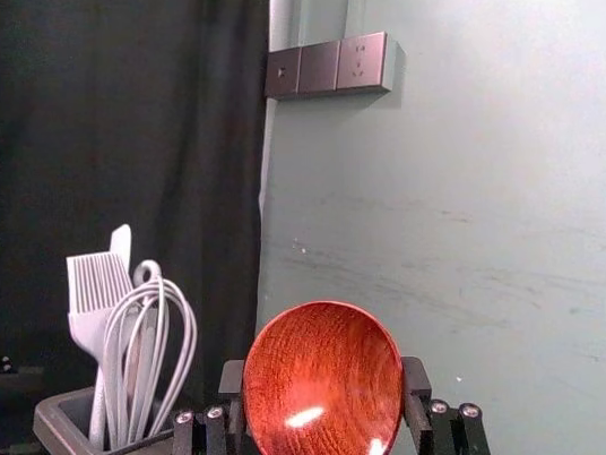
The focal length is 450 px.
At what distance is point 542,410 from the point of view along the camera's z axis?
0.606 m

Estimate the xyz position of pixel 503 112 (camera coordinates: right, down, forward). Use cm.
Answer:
(28.2, -16.2, 62.5)

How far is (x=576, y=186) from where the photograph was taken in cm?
57.3

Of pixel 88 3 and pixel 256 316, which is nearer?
pixel 88 3

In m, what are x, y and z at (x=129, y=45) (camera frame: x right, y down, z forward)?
(-0.304, -0.318, 0.757)

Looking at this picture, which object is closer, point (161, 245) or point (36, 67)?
point (36, 67)

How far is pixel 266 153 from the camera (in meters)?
0.910

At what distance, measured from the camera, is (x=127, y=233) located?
0.905 ft

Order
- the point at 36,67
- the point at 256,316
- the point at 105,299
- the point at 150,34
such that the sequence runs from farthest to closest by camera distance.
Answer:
the point at 256,316, the point at 150,34, the point at 36,67, the point at 105,299

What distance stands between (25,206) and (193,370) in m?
0.451

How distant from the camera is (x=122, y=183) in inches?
31.12

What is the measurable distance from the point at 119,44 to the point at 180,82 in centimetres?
12.0

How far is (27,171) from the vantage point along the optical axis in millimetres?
698

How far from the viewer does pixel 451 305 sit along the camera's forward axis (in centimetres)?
68.0

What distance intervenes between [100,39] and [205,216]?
36.3cm

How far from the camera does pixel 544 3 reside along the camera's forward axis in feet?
1.926

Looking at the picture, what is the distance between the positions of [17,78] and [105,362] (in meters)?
0.625

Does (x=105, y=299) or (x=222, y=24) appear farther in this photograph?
(x=222, y=24)

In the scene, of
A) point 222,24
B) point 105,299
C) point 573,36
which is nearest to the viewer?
point 105,299

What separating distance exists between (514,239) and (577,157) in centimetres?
13.0

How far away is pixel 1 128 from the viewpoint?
66.4cm

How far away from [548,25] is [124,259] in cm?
61.2

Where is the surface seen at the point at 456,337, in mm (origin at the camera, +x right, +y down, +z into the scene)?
(229, 165, 677)
